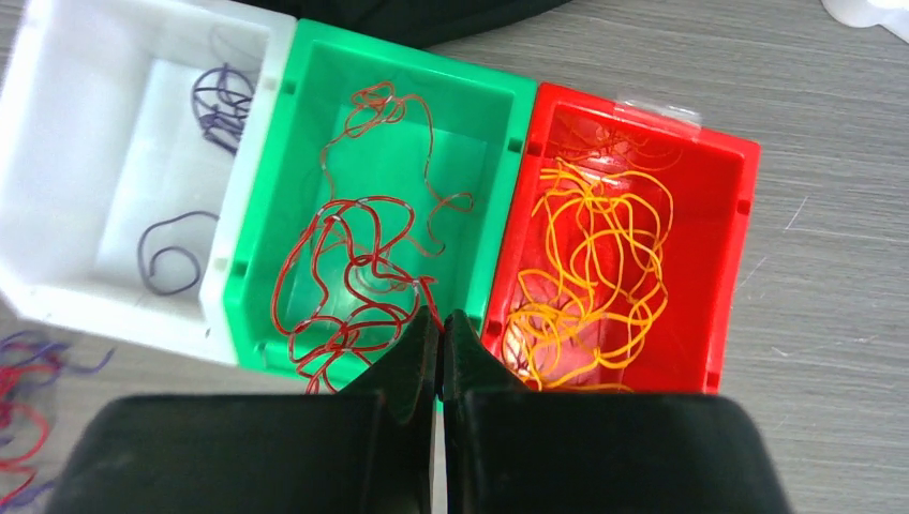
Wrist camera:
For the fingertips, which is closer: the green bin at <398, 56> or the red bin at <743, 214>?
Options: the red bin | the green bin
the green bin
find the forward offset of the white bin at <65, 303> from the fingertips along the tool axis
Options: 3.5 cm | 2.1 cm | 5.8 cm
5.8 cm
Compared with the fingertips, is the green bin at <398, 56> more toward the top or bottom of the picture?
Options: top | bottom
top
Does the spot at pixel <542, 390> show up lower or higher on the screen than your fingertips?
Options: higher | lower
lower
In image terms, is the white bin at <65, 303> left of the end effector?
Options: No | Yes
Yes
